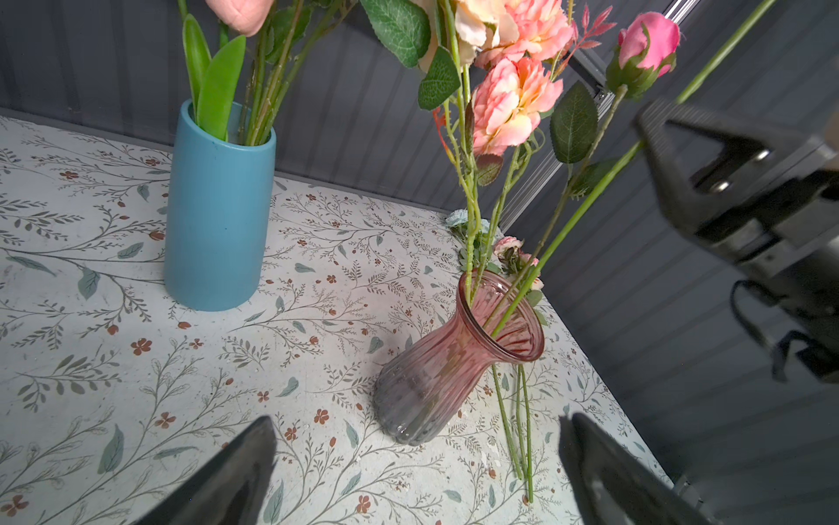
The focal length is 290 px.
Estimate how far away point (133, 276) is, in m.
0.339
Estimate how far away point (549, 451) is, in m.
0.480
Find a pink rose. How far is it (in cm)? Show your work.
Pixel: (517, 92)
Endpoints: (479, 86), (534, 129)
Size in the image = √((534 − 479)² + (129 − 86)²) = 70 px
True size ≈ 5.0 cm
Depth = focal length × true size ÷ size in the image = 290 × 5.0 ÷ 70 = 20.7 cm
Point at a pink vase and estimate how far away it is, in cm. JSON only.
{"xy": [426, 381], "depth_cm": 31.4}
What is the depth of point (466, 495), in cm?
37.1
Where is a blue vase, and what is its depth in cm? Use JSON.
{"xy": [223, 173], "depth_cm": 24.8}
